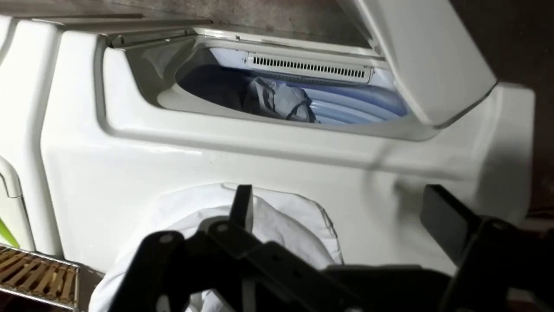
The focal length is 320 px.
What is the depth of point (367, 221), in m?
0.44
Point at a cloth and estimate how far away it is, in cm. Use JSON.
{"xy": [279, 101], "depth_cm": 93.7}
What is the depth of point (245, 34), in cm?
84.0
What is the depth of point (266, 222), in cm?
41.0
